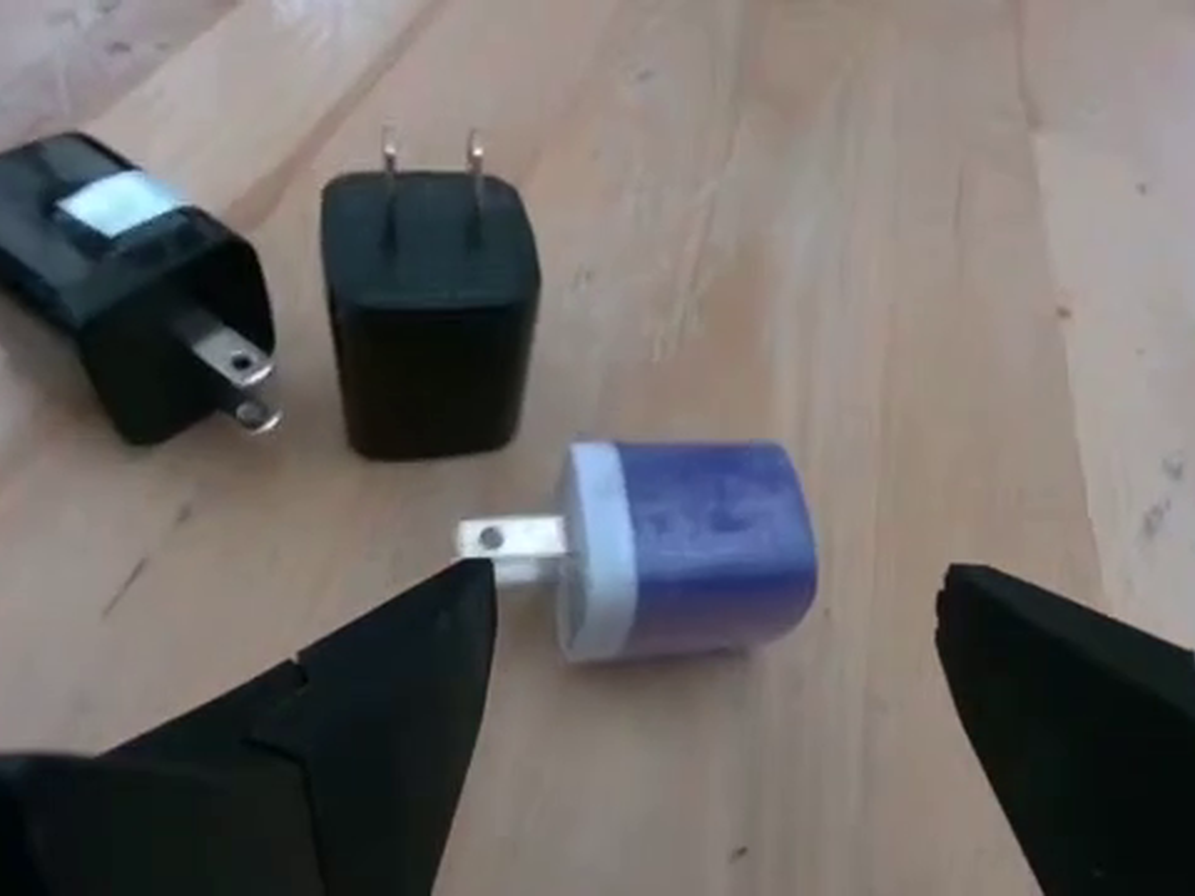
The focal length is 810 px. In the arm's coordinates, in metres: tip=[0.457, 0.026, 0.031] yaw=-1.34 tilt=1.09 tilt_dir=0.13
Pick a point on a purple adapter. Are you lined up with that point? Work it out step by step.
Purple adapter: at (685, 551)
Where the gripper would land if lowered vertically: (697, 615)
Error right in the picture ~ -0.003 m
Error up in the picture ~ 0.007 m
Picture right, in the arm's axes = (cos(yaw), sin(yaw)) = (cos(-1.34), sin(-1.34)) = (0.229, -0.973)
Picture up, in the arm's axes = (-sin(yaw), cos(yaw)) = (0.973, 0.229)
Move = error right * picture right + error up * picture up = -0.003 * (0.229, -0.973) + 0.007 * (0.973, 0.229) = (0.006, 0.005) m
New position = tip + move = (0.457, 0.026) + (0.006, 0.005) = (0.463, 0.031) m
Distance to move = sqrt(0.006**2 + 0.005**2) = 0.008 m
Lined up (within 0.02 m)? 0.008 < 0.02, so yes
